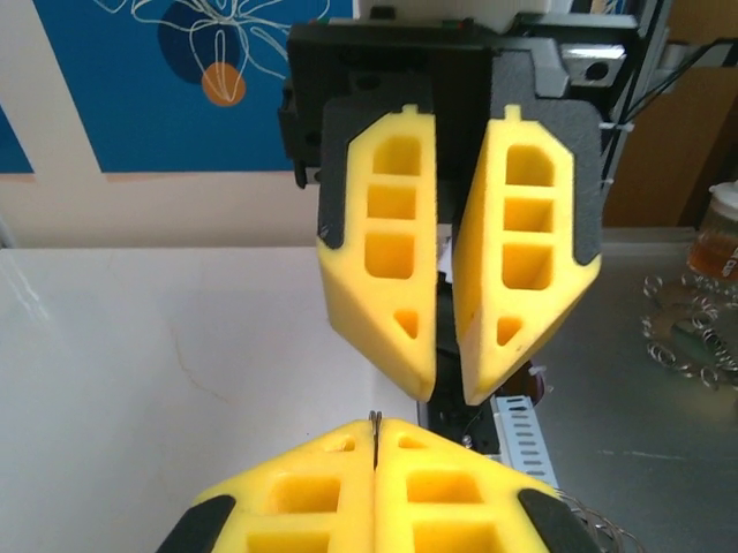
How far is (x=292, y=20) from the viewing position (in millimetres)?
591

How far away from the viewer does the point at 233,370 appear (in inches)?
21.99

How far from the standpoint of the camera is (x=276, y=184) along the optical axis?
73.3 centimetres

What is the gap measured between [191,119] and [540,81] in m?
0.67

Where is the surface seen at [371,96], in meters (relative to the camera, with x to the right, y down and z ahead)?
(0.001, -0.045, 0.113)

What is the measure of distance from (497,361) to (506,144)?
5.0cm

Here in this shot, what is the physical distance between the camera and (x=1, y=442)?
484 millimetres

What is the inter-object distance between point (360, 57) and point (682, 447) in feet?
1.74

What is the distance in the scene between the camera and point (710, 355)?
0.55 meters

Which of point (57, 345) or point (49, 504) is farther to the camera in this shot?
point (57, 345)

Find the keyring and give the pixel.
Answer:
(375, 430)

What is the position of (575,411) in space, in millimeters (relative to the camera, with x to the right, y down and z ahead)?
(230, 152, 502)

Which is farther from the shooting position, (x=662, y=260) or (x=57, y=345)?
(x=662, y=260)

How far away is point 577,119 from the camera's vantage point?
0.352 feet

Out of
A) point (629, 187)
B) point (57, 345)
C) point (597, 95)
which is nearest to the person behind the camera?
point (597, 95)

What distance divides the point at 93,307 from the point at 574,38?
2.338ft

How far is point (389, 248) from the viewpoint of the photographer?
0.336 ft

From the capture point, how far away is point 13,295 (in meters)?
0.68
